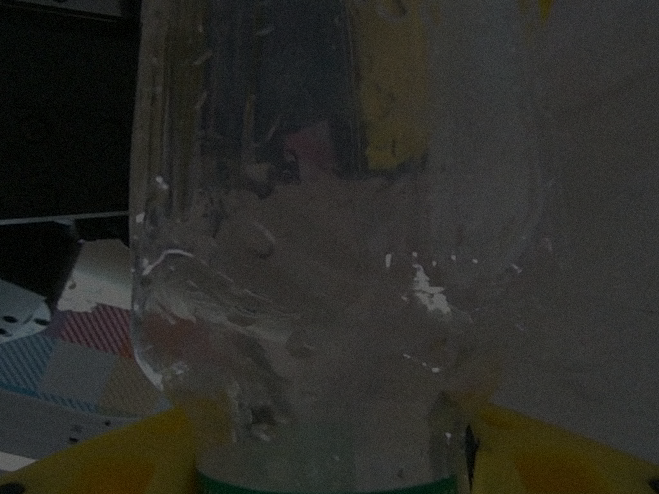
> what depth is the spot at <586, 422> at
10.4 in
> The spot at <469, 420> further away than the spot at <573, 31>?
No
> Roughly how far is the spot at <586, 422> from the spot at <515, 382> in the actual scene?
2.1 in
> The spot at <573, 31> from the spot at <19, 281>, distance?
15.8 in
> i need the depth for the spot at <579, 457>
2.7 in
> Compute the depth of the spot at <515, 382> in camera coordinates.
12.3 in
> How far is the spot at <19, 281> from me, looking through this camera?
8.1 in
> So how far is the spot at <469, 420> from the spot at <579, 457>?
0.6 in
